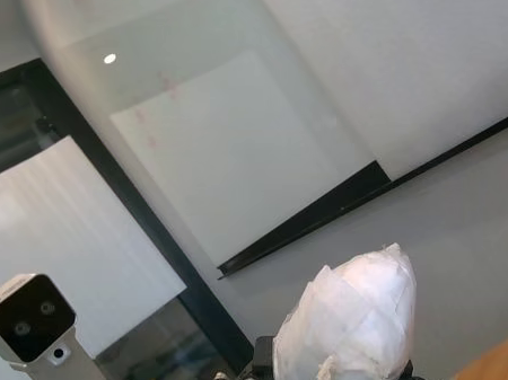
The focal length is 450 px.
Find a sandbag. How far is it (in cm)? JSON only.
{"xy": [351, 324], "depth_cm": 13.4}
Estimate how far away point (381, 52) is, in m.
0.603
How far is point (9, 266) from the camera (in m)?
1.989
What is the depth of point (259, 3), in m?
0.762
